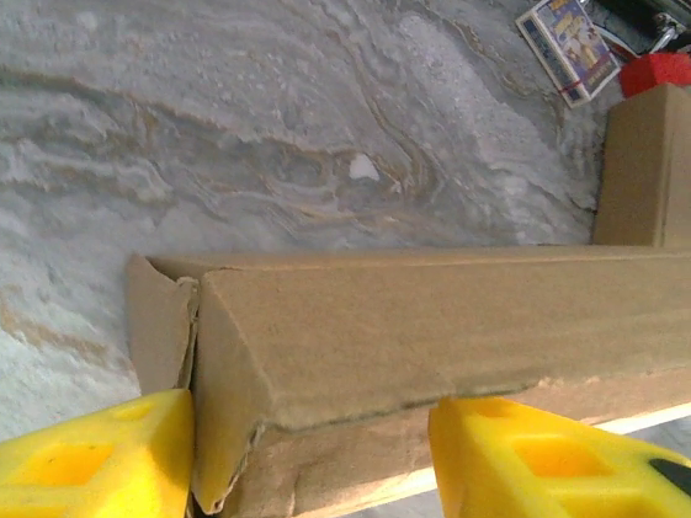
Suppose the image is mirrored so that its left and right trade places. Is the small printed card located at x=558, y=28 then on the left or right side? Answer: left
A card covers exactly one half of the image, right or left. Which half must it be if the small printed card located at x=558, y=28 is showing? Answer: left
